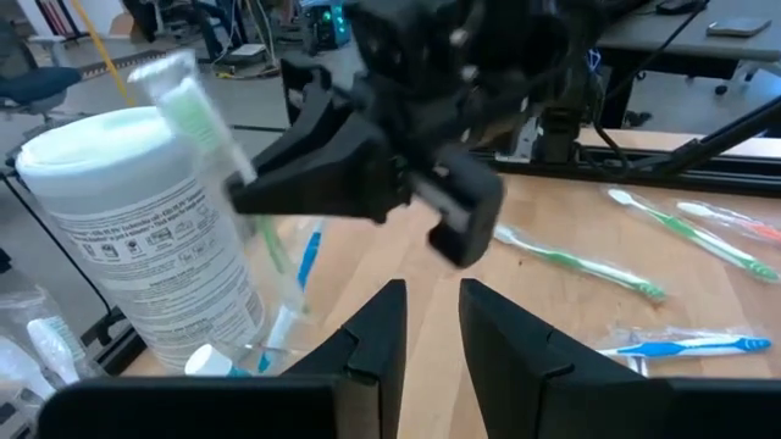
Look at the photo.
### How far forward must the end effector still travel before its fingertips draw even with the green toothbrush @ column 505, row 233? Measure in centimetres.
33.8 cm

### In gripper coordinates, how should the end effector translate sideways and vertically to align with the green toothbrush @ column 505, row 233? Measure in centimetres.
right: 12.1 cm, down: 11.5 cm

